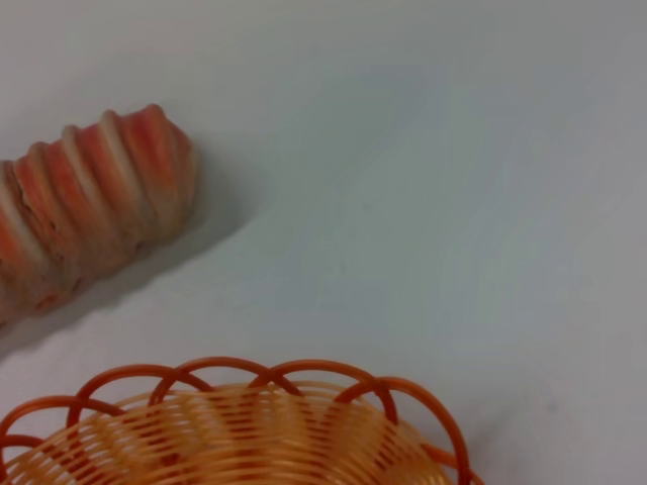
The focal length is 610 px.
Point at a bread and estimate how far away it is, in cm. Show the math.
Location: (87, 206)
Opposite edges: (49, 143), (115, 271)
Apparent size = √((115 - 49)² + (271 - 143)²) = 144 px
Physical size ≈ 5.8 cm
Depth = focal length × physical size / apparent size = 610 × 5.8 / 144 = 24.6 cm
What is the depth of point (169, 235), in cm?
26.1
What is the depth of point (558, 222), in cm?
24.9
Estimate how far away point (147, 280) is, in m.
0.259
